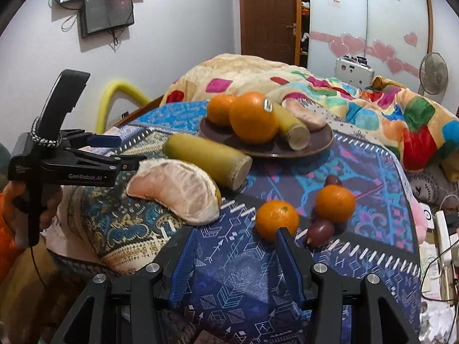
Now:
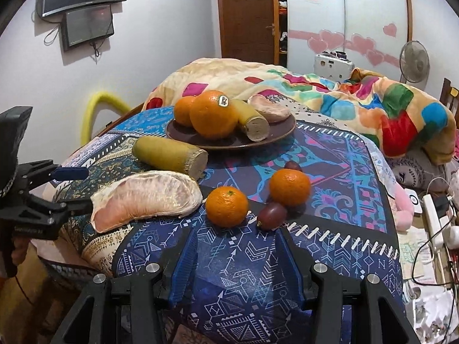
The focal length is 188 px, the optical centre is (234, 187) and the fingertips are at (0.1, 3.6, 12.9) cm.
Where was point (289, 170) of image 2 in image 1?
[336, 187]
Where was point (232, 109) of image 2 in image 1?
[274, 114]
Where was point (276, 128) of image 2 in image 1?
[313, 136]
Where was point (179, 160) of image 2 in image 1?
[223, 166]
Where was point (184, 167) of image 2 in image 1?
[230, 174]
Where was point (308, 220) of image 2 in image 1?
[349, 237]
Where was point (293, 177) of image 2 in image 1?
[343, 195]
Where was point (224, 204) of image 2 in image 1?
[278, 220]
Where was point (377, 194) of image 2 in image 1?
[406, 213]
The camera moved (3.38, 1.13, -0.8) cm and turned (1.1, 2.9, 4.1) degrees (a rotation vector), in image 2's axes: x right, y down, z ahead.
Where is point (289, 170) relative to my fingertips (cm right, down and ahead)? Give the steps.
Match in image 1: (336, 187)
Lens distortion: too large to triangulate
Depth ≈ 15.6 cm
Right of the camera = (x - centre x) · depth / focal length = (289 - 234) · 15.6 / 188 = 4.6 cm
Down from the camera = (y - centre y) · depth / focal length = (170 - 187) · 15.6 / 188 = -1.4 cm
Offset = (right, down, depth) - fingertips = (4.6, -1.4, 15.6) - (0.1, 3.6, 12.9) = (4.5, -5.0, 2.7) cm
Between the fingers? no
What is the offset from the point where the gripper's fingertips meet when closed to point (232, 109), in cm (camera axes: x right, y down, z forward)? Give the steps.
Match in image 1: (274, 114)
Lens distortion: too large to triangulate
Depth ≈ 21.2 cm
Right of the camera ≈ -0.3 cm
Down from the camera ≈ -9.3 cm
Offset = (right, down, depth) - fingertips = (-0.3, -9.3, 21.2) - (0.1, 3.6, 12.9) = (-0.4, -12.9, 8.3) cm
Between the fingers? no
